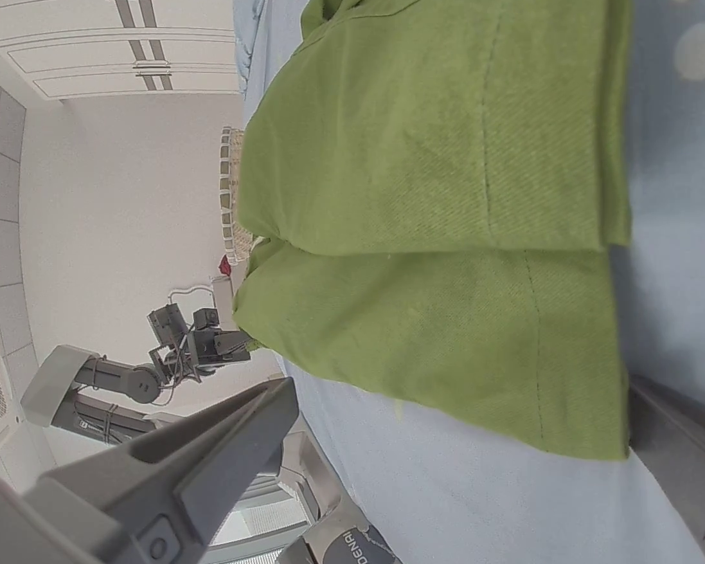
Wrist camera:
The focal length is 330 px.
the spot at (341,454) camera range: 14 in
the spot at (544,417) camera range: 3 in
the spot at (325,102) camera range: 6 in
